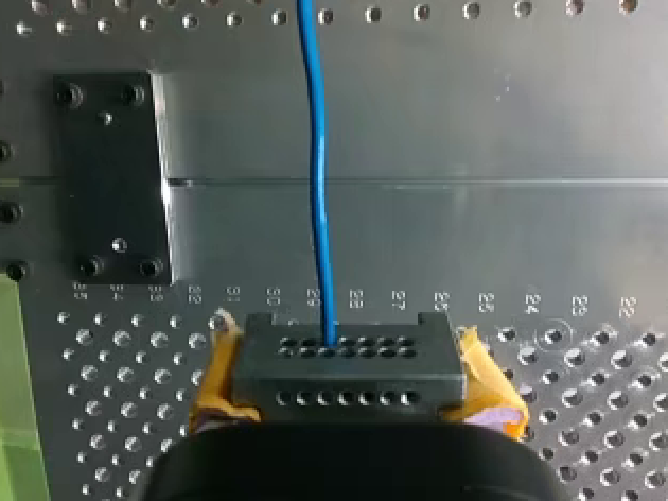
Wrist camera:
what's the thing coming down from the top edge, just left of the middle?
it's a thin blue cable or wire.
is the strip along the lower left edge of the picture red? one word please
green
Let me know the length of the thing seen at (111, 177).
roughly 98 mm
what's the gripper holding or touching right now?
a dark block with holes
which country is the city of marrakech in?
morocco
